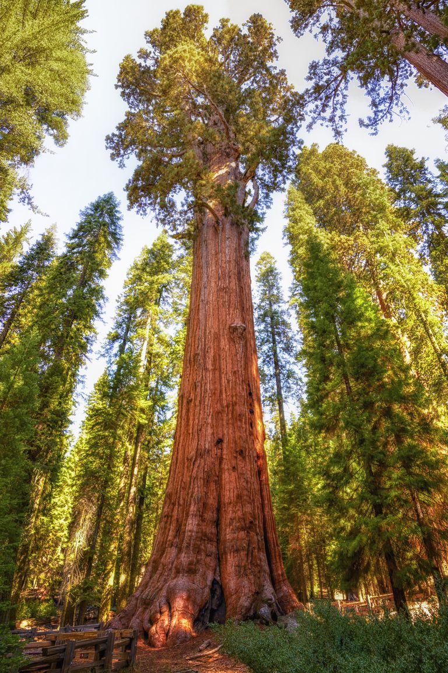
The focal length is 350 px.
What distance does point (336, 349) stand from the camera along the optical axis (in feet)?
37.2

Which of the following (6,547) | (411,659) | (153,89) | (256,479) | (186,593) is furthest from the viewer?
(153,89)

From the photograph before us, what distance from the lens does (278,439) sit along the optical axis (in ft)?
65.2

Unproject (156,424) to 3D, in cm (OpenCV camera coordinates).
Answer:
(-334, 432, 1722)

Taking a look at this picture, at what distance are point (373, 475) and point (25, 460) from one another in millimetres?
10183

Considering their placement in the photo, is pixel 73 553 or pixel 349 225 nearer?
pixel 73 553

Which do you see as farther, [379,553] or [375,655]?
[379,553]

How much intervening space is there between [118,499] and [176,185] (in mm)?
12110

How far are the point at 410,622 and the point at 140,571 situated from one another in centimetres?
2585

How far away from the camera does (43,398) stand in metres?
12.9

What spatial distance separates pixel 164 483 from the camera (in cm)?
2019

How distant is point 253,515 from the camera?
6.59m

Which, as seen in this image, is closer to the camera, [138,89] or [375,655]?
[375,655]

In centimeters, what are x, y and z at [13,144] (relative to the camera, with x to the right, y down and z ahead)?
(-780, -709, 1297)

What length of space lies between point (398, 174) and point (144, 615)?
1732 cm

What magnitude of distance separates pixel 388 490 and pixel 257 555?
4.14 m

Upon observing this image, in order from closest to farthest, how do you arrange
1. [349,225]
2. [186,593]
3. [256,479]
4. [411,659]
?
[411,659] < [186,593] < [256,479] < [349,225]

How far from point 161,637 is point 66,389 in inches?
435

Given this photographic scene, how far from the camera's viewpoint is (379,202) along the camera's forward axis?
59.9 feet

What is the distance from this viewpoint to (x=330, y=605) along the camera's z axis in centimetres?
423

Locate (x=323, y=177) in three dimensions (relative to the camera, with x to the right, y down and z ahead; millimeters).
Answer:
(6795, -10881, 23969)

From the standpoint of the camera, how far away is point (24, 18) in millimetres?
13219

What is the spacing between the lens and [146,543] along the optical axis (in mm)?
22766
